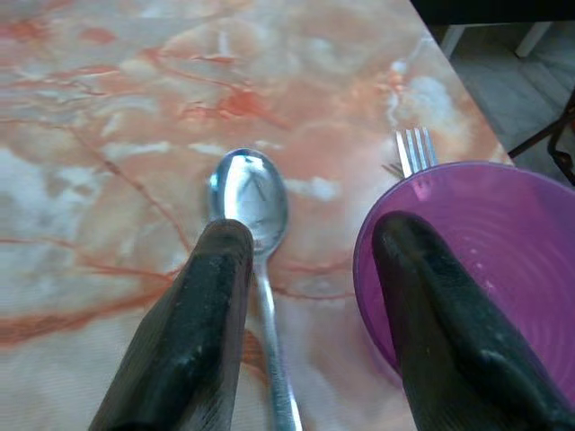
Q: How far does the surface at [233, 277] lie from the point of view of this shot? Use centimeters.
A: 7.3 cm
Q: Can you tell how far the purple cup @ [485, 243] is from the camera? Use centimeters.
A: 13.8 cm
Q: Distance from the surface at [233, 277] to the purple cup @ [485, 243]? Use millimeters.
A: 109 mm
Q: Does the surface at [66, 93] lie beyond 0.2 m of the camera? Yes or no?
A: Yes
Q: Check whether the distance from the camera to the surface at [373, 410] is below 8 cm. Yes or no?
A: No
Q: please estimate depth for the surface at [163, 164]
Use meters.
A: 0.212 m
